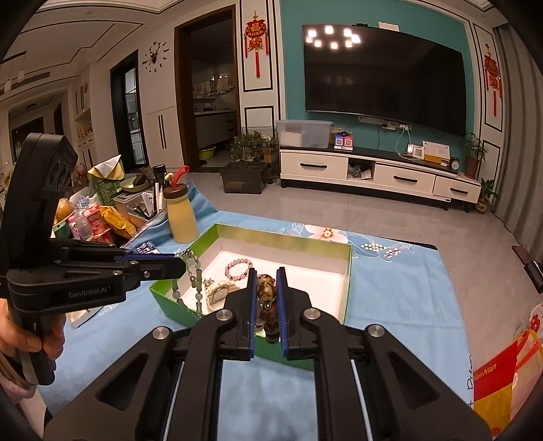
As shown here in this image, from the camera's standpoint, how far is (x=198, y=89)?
3393 mm

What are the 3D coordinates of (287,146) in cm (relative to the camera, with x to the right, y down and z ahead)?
(17.3, -65.6, 174.6)

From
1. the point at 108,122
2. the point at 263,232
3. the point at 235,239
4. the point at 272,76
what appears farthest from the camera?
the point at 108,122

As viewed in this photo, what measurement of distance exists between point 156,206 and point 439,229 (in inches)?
70.30

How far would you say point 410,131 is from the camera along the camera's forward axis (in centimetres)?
150.4

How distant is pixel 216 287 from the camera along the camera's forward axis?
1.028 ft

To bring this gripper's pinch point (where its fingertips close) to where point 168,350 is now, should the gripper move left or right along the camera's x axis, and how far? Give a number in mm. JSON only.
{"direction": "left", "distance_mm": 37}

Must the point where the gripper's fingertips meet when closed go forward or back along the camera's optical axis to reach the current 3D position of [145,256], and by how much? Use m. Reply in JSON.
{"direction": "forward", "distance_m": 0.019}

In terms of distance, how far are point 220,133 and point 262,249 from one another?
3.479 m

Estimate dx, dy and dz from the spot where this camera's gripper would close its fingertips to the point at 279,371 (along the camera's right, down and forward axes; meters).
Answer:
(0.014, 0.163, 0.094)

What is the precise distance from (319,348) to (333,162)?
1.766 metres

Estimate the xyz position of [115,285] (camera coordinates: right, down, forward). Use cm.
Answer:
(-9.0, 3.8, 9.6)

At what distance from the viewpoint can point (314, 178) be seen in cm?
179.1

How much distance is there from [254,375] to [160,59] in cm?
329.3

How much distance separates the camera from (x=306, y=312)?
76 mm

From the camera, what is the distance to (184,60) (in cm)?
193.9

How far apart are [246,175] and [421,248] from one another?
5.180 feet

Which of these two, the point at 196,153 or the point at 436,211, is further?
the point at 196,153

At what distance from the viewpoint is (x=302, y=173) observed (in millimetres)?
1805

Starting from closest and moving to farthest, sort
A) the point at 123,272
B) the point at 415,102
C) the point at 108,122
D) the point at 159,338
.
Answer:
the point at 159,338
the point at 123,272
the point at 415,102
the point at 108,122

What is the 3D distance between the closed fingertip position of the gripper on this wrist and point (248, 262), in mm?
295

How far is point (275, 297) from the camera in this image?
0.112 meters

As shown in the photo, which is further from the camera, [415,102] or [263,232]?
[415,102]

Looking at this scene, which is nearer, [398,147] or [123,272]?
[123,272]

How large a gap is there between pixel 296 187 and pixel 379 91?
1.243 m

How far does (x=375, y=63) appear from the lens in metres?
1.281

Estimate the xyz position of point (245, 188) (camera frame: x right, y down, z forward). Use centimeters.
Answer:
(-20.4, -29.4, 186.9)
